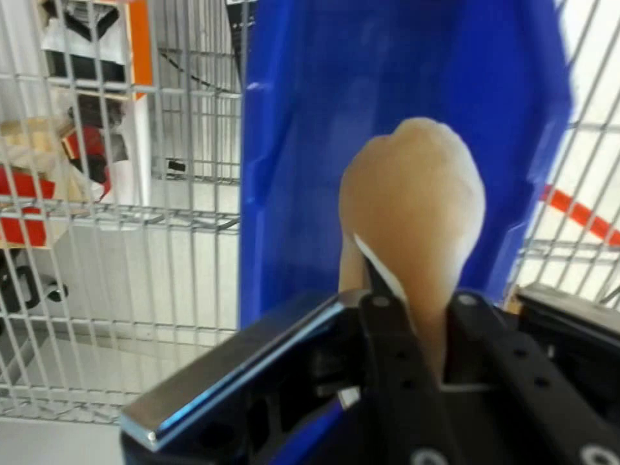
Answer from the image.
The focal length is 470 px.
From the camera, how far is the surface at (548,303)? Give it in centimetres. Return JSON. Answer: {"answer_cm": 12.3}
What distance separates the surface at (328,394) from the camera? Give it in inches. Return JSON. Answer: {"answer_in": 4.8}
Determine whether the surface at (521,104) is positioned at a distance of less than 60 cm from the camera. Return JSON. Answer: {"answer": true}
